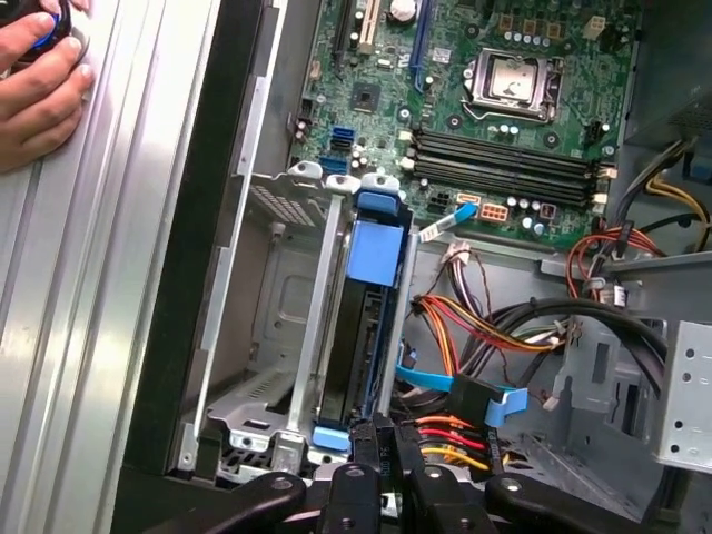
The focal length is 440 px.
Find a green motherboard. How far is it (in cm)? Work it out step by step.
Location: (513, 82)
Opposite edges: (307, 74), (619, 129)
Size in the image = √((619 − 307)² + (129 − 74)²) = 317 px
Actual size ≈ 24.8 cm
Distance = focal length × actual size ÷ size in the image = 440 × 24.8 ÷ 317 = 34.4 cm
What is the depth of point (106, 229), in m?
0.366
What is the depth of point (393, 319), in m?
0.207
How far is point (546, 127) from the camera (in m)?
0.342
